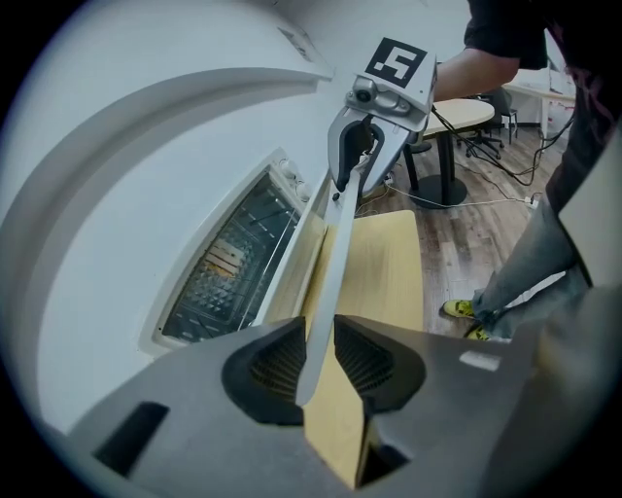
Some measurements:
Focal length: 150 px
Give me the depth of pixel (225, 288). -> Somewhere near 15.6in.
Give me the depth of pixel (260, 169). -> Somewhere near 9.6in.
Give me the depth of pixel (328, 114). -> Somewhere near 54.5in.
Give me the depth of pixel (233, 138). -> Somewhere near 21.6in.
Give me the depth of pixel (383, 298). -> Somewhere near 9.9in.
